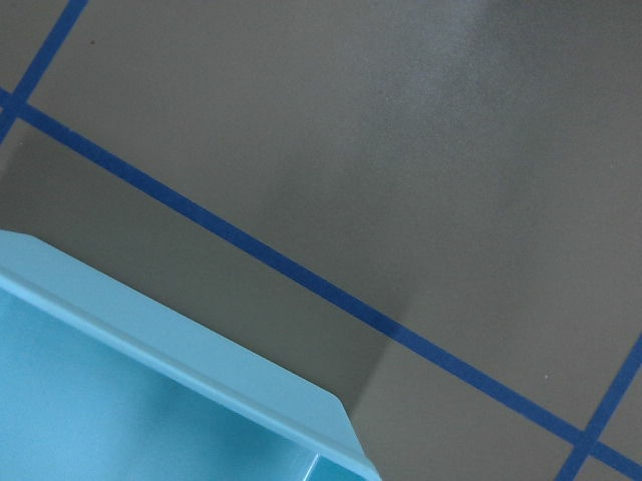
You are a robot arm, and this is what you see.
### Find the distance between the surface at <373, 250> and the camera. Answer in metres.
The depth is 0.281 metres.

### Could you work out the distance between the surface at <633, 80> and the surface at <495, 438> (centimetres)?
They're about 23.5 centimetres apart.

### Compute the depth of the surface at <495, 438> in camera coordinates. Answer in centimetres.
Roughly 28.0 centimetres from the viewpoint.

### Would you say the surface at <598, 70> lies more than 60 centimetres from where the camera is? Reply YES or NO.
NO

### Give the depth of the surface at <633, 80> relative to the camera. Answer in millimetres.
About 283 millimetres.

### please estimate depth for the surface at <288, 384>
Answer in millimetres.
That's 247 millimetres.

